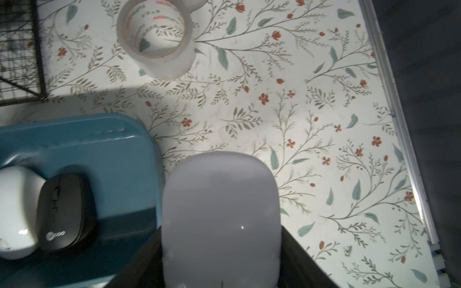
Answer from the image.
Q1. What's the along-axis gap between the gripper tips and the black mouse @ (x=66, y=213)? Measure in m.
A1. approximately 0.077 metres

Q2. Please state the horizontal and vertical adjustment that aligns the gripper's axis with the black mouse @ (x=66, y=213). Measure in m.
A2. 0.197 metres left and 0.076 metres down

